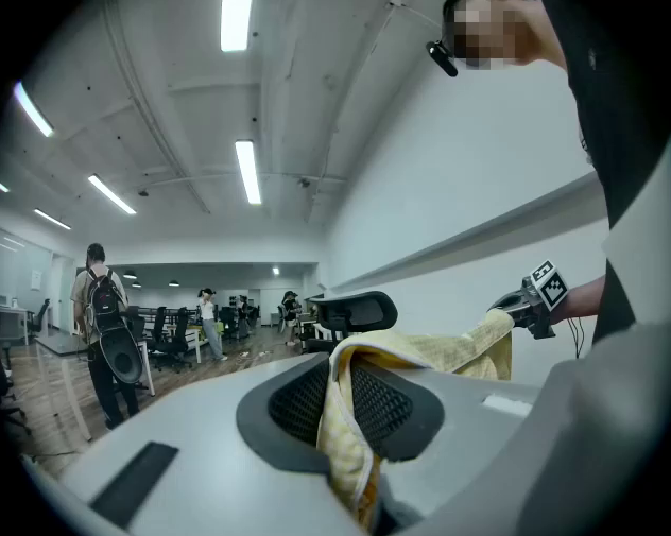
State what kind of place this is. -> It is a large indoor office-like room with white walls and a wood-look floor.
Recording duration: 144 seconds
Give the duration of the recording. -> 144 seconds
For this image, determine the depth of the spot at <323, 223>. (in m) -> 3.96 metres, roughly.
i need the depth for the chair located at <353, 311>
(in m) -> 0.58 metres.
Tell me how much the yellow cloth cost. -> Can't tell from the photo.
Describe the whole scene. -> A person with a blurred face holds one end of a yellow checked cloth with a gripper that has a black-and-white marker on it, and the cloth drapes over a dark mesh chair part. Behind them is a large white room with desks, office chairs and a few other people, one of them wearing a backpack. Long bright lights hang from the ceiling.
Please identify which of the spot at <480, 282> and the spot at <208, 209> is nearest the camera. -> Should be the spot at <480, 282>.
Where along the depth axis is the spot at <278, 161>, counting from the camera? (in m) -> I'd say 2.21 metres.
